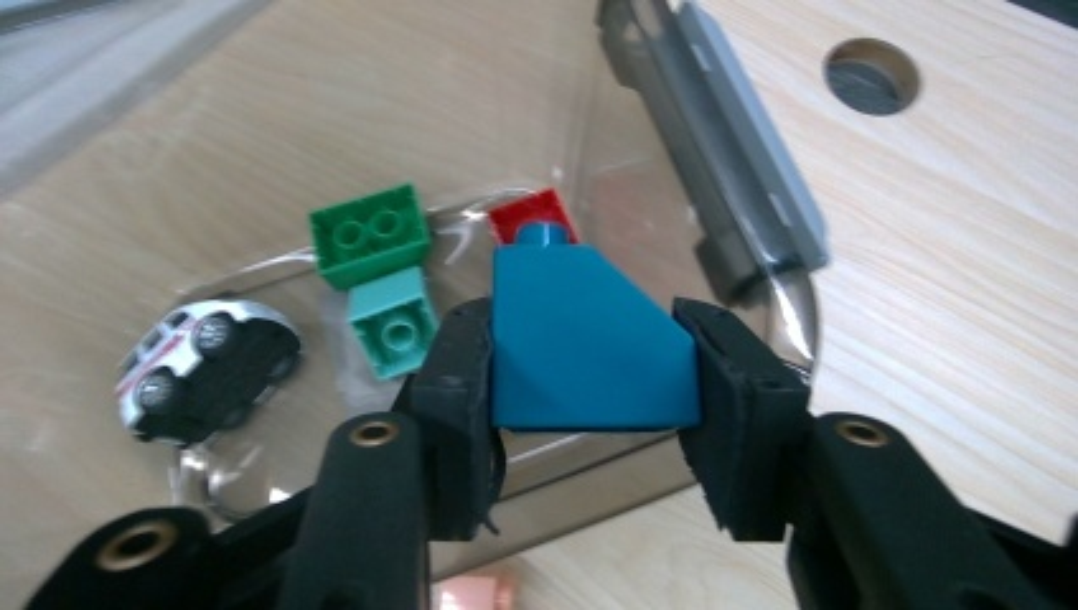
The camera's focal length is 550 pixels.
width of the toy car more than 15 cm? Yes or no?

No

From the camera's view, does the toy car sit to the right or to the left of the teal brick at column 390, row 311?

left

